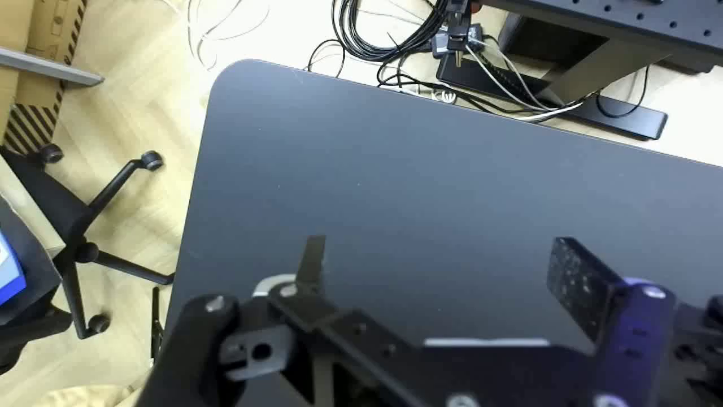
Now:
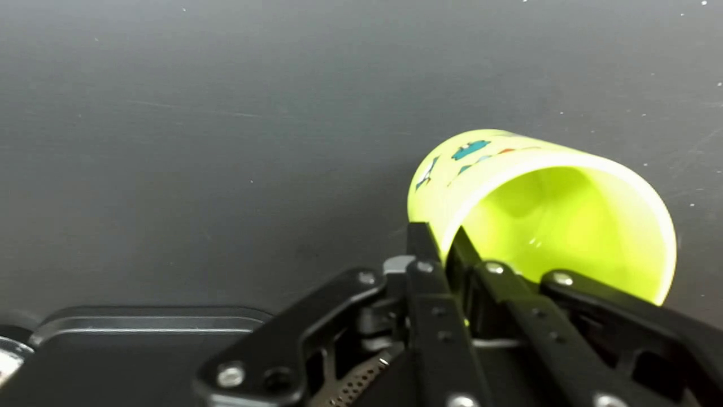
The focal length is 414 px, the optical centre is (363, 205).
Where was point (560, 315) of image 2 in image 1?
on the gripper
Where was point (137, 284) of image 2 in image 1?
out of view
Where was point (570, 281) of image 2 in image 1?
on the gripper
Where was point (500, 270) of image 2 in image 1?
on the gripper
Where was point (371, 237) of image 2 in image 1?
out of view
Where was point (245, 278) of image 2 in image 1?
out of view
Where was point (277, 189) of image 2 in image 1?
out of view
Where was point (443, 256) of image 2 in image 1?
moved
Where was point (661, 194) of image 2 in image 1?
out of view
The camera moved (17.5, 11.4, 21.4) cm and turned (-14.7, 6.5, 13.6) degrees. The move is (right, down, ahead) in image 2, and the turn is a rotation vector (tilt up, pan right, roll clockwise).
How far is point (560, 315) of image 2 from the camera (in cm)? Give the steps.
Same point in image 1: it moves with the camera, so can't triangulate
Estimated depth: about 9.7 cm
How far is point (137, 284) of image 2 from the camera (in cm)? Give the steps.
Same point in image 1: out of view, so can't triangulate
Estimated depth: about 38.2 cm
